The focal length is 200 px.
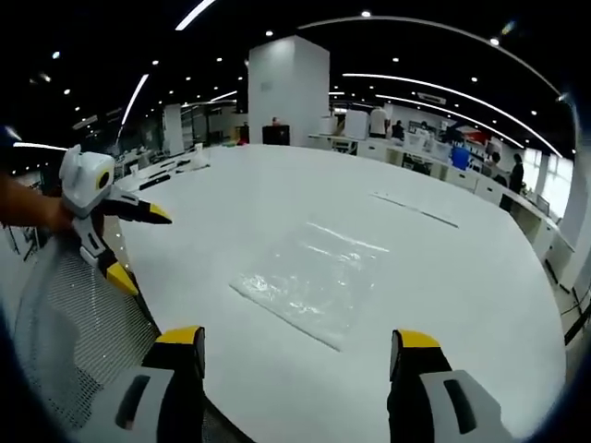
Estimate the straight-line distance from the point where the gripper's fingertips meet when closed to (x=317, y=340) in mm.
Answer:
83

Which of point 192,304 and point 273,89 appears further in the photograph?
point 273,89

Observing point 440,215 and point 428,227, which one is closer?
point 428,227

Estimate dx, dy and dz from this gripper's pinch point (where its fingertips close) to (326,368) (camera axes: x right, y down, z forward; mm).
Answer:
(19, 76, 31)

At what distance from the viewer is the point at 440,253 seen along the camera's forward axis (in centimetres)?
30.8

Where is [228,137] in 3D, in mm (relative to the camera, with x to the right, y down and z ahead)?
(-1952, -2843, 4879)

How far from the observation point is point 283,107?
2.433 metres

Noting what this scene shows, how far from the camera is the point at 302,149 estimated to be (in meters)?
1.179

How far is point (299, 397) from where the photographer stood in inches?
5.27

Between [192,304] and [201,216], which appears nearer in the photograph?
[192,304]

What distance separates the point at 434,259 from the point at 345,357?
0.831 ft

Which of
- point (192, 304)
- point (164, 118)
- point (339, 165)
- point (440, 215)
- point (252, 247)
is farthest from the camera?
point (164, 118)

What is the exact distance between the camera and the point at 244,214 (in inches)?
16.54

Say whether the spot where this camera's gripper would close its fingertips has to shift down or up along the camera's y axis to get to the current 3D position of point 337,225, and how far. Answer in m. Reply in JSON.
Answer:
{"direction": "up", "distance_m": 0.077}

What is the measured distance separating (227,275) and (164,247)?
166 millimetres

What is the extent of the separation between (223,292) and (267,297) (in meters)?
0.062

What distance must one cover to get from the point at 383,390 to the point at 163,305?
0.284 meters

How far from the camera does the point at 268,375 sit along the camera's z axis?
15.3 centimetres

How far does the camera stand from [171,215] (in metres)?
0.425

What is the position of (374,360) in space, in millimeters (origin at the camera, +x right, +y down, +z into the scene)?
(81, 129, 162)

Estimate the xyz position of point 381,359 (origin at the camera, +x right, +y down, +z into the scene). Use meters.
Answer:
(0.090, 0.130, 0.161)

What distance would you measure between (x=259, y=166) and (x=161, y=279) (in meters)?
0.663

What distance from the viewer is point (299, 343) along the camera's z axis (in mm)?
184

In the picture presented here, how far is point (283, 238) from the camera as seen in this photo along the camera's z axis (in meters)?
0.347

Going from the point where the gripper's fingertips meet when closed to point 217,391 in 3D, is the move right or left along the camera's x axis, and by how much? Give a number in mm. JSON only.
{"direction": "left", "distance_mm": 87}

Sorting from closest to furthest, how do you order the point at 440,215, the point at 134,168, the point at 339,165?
the point at 440,215 < the point at 339,165 < the point at 134,168

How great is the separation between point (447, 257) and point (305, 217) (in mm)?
311
